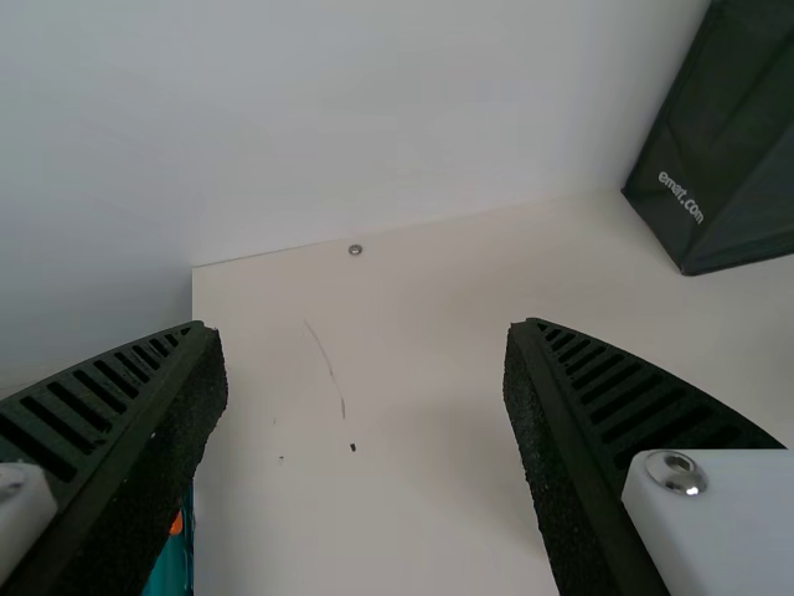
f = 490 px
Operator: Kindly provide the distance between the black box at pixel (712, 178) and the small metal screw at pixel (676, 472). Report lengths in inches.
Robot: approx. 18 inches
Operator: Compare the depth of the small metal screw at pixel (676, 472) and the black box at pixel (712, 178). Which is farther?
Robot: the black box
